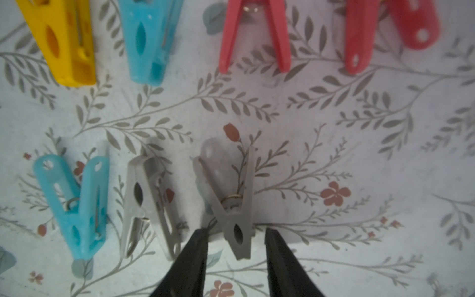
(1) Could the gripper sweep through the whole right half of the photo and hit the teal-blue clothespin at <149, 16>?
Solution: no
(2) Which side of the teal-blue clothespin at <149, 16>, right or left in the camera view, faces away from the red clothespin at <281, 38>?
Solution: left
